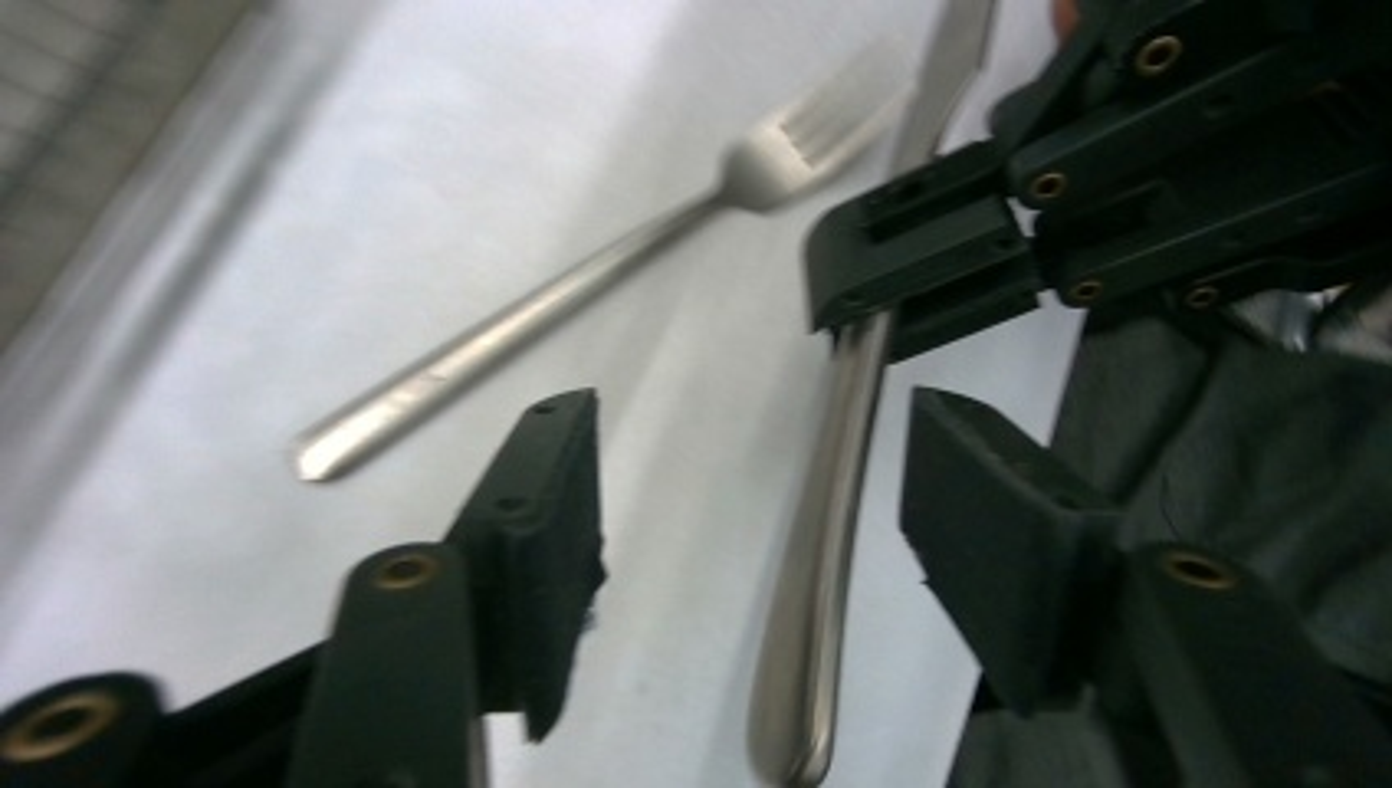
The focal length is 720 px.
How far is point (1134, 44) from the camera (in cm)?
8.9
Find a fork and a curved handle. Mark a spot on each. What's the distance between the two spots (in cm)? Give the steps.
Fork: pixel (799, 146), depth ~ 20.9 cm
Curved handle: pixel (379, 418), depth ~ 17.4 cm
Gap across the image ~ 13.4 cm
Depth gap = 20.9 - 17.4 = 3.5 cm
Straight-line distance = sqrt(gap across the image**2 + depth gap**2) = sqrt(13.4**2 + 3.5**2) = 13.8 cm
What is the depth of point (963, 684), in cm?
19.8
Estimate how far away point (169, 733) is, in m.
0.055
